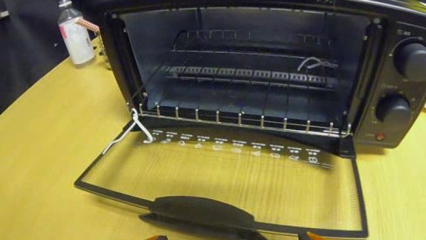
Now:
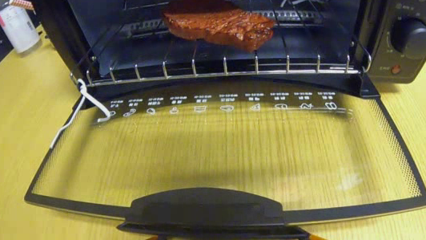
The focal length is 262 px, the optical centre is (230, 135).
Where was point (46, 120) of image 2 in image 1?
[97, 131]
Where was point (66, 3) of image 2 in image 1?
[130, 48]
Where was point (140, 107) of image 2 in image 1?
[174, 138]
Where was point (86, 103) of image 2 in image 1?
[135, 127]
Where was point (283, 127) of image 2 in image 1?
[278, 172]
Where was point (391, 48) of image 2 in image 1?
[375, 120]
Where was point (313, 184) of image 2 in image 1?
[287, 216]
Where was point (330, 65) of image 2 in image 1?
[319, 128]
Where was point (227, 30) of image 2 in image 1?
moved
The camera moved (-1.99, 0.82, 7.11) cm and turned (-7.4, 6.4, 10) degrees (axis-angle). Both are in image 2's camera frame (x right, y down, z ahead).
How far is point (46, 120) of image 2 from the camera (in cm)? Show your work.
In image 1: (97, 131)
Lens distortion: too large to triangulate
Estimated depth ≈ 24.7 cm
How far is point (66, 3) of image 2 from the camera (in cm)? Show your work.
In image 1: (130, 48)
Lens distortion: too large to triangulate
Estimated depth ≈ 15.3 cm
